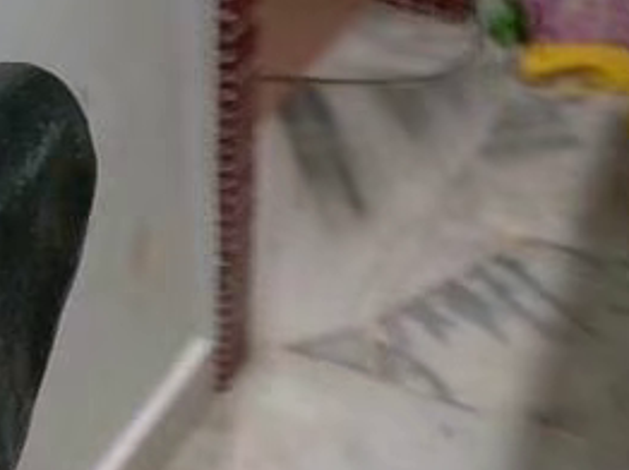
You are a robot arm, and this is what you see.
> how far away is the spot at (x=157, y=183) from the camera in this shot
Roughly 80 cm from the viewpoint.
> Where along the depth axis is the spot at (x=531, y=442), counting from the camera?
Looks like 103 cm.
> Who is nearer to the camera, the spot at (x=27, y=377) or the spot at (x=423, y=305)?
The spot at (x=27, y=377), it seems.
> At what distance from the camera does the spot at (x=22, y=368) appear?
Roughly 9 cm from the viewpoint.
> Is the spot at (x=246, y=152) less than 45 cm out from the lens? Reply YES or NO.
NO
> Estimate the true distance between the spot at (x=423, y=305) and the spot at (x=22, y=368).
Looks like 108 cm.
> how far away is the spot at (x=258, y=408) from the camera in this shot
Looks like 104 cm.
